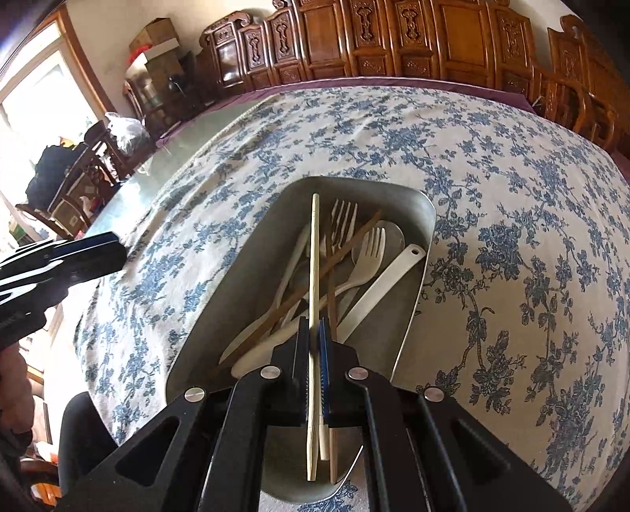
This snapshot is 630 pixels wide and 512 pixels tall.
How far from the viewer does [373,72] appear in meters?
0.88

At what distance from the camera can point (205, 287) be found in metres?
0.23

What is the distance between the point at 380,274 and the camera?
0.567ft

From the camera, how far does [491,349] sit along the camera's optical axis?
0.13 meters

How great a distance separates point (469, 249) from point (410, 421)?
16.9 cm

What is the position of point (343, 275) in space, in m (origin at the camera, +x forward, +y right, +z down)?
(0.196, 0.024, 0.008)

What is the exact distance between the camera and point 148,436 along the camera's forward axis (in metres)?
0.04

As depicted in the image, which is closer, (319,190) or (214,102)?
(319,190)

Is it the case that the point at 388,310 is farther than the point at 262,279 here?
No

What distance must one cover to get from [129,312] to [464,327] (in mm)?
356

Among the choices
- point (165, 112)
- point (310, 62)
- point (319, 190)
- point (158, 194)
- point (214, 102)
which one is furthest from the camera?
point (214, 102)

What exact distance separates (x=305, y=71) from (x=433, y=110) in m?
1.08

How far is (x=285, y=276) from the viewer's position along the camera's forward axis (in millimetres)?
203

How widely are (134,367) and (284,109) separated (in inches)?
22.26

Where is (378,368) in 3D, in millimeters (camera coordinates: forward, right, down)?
(150, 44, 70)

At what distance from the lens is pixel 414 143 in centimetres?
28.4

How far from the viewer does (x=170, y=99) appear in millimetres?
1217
